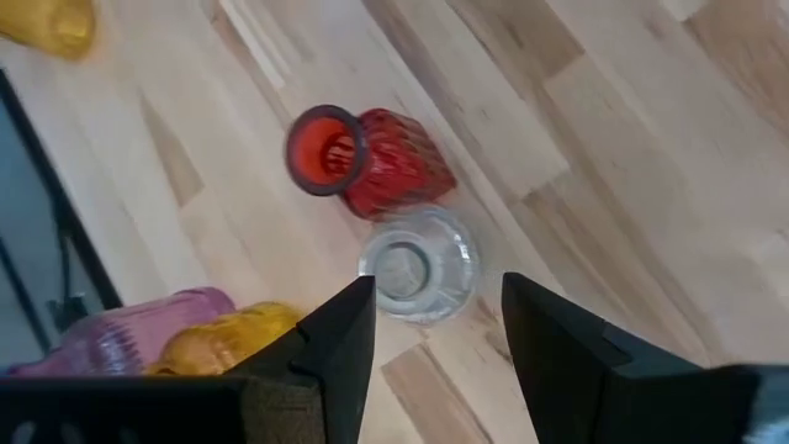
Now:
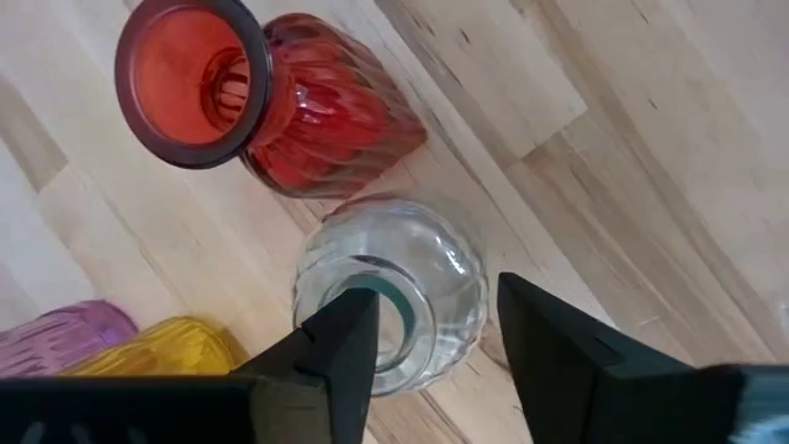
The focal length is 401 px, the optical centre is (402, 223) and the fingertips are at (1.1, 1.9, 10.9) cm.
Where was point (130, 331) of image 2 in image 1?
[229, 308]
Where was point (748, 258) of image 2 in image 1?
[692, 283]
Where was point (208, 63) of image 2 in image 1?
[327, 140]
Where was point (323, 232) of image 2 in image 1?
[380, 235]
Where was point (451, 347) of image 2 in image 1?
[449, 304]
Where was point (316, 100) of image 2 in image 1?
[383, 161]
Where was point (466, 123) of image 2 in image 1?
[484, 174]
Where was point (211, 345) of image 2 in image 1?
[287, 322]
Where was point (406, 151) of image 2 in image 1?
[440, 192]
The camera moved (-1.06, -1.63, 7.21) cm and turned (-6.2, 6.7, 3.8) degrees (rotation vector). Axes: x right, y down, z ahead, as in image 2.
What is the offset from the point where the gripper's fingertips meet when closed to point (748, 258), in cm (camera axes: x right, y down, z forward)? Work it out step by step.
In image 1: (692, 283)
Lens distortion: small
Without the rotation = (692, 283) rotated by (6.2, -6.7, -3.8) degrees = (626, 220)
Disparity in x = 626 − 748 = -122 px
Pixels from centre = 626 − 402 = 224 px
Depth = (focal length × move right − pixels from centre × move ahead) ÷ disparity = (401 × (-1.06) − 224 × 7.21) ÷ (-122) = (-425.06 − 1615.04) ÷ (-122) = -2040.1 ÷ (-122) = 16.7 cm
Right of the camera ≈ 14.6 cm
Down from the camera ≈ 1.5 cm
From the fingertips = (right, down, depth) − fingertips = (14.6, 1.5, 16.7) − (1.1, 1.9, 10.9) = (13.5, -0.4, 5.8) cm
Is that point where the fingertips would close? no
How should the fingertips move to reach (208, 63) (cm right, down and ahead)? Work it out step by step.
In image 1: (327, 140)
Lens distortion: small
Without the rotation = (327, 140) rotated by (6.2, -6.7, -3.8) degrees = (267, 97)
Disparity in x = 267 − 208 = 59 px
Pixels from centre = 267 − 402 = -135 px
Depth = (focal length × move right − pixels from centre × move ahead) ÷ disparity = (401 × (-1.06) − (-135) × 7.21) ÷ 59 = (-425.06 − (-973.35)) ÷ 59 = 548.29 ÷ 59 = 9.3 cm
Right of the camera = (x − centre x) × depth ÷ focal length = (208 − 402) × 9.3 ÷ 401 = -4.5 cm
Down from the camera = (y − centre y) × depth ÷ focal length = (63 − 223) × 9.3 ÷ 401 = -3.7 cm
From the fingertips = (right, down, depth) − fingertips = (-4.5, -3.7, 9.3) − (1.1, 1.9, 10.9) = (-5.6, -5.6, -1.6) cm
Is that point where the fingertips would close? no
